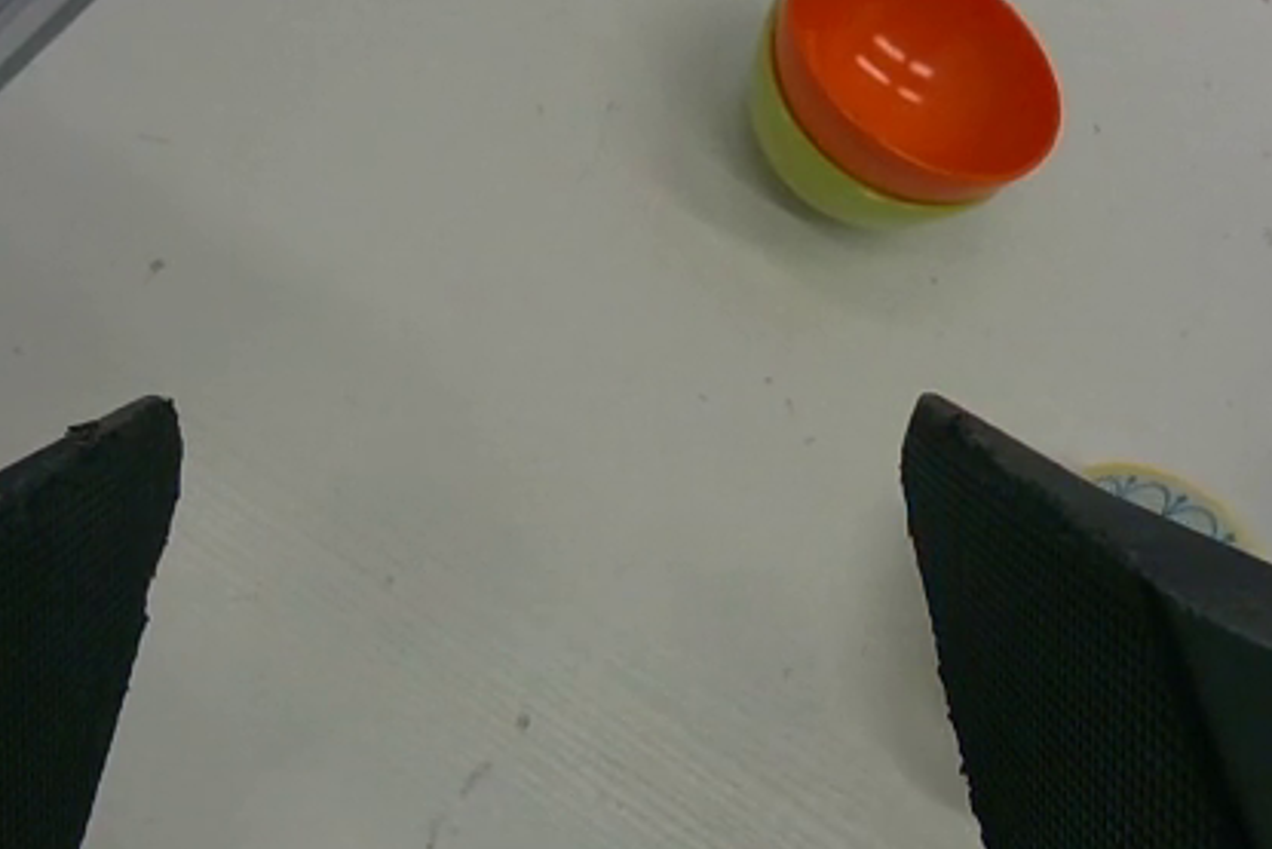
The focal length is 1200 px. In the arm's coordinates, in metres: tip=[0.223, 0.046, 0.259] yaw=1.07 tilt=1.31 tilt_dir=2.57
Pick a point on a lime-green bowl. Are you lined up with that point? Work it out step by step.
Lime-green bowl: pixel (810, 167)
Going straight down, the gripper lands at: (334, 714)
Gap right in the picture: about 0.147 m
Gap up in the picture: about 0.187 m
Picture right, in the arm's axes = (cos(yaw), sin(yaw)) = (cos(1.07), sin(1.07)) = (0.480, 0.877)
Picture up, in the arm's axes = (-sin(yaw), cos(yaw)) = (-0.877, 0.480)
Move = gap right * picture right + gap up * picture up = 0.147 * (0.480, 0.877) + 0.187 * (-0.877, 0.480) = (-0.093, 0.219) m
Target = tip + move = (0.223, 0.046) + (-0.093, 0.219) = (0.130, 0.265) m
Length of the move = sqrt((-0.093)^2 + 0.219^2) = 0.238 m
Lined up (within 0.02 m)? 0.238 >= 0.02, so no
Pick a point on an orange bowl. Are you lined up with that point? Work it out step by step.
Orange bowl: pixel (917, 62)
Going straight down, the gripper lands at: (334, 714)
Gap right in the picture: about 0.198 m
Gap up in the picture: about 0.242 m
Picture right, in the arm's axes = (cos(yaw), sin(yaw)) = (cos(1.07), sin(1.07)) = (0.480, 0.877)
Picture up, in the arm's axes = (-sin(yaw), cos(yaw)) = (-0.877, 0.480)
Move = gap right * picture right + gap up * picture up = 0.198 * (0.480, 0.877) + 0.242 * (-0.877, 0.480) = (-0.117, 0.290) m
Target = tip + move = (0.223, 0.046) + (-0.117, 0.290) = (0.106, 0.336) m
Length of the move = sqrt((-0.117)^2 + 0.290^2) = 0.313 m
Lined up (within 0.02 m)? 0.313 >= 0.02, so no
